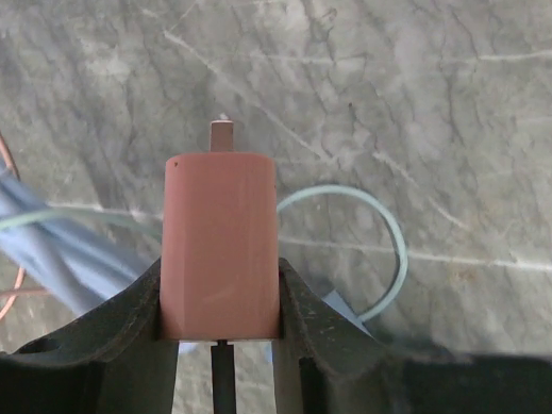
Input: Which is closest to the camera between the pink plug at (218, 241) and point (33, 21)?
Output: The pink plug at (218, 241).
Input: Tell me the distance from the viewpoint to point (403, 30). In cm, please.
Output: 17.6 cm.
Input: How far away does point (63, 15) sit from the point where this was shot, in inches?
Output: 8.5 in.
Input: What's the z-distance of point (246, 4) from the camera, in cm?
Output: 19.0 cm.
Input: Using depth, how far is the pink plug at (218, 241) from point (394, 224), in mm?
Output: 104 mm.
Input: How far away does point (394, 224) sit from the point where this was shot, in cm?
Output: 18.7 cm.
